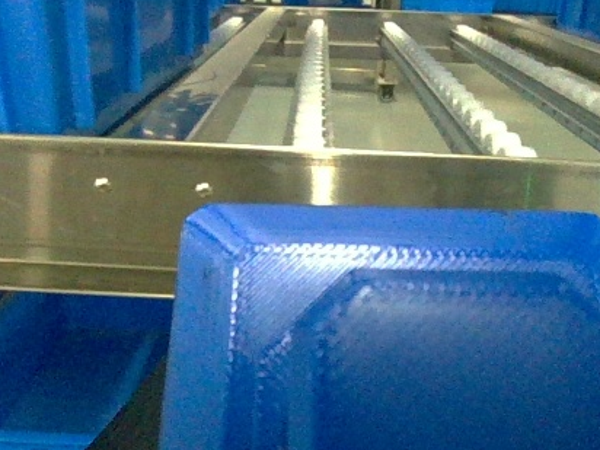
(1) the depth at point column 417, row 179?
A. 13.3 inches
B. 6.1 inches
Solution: A.
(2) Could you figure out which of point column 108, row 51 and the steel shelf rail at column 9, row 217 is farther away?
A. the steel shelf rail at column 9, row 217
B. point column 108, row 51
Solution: B.
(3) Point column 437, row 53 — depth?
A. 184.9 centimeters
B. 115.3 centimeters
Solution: B.
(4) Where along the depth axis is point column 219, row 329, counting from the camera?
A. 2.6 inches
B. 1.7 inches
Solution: A.
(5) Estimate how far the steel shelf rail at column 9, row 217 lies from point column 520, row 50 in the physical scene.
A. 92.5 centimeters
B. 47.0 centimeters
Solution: A.
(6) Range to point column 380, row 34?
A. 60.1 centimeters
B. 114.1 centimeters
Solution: B.
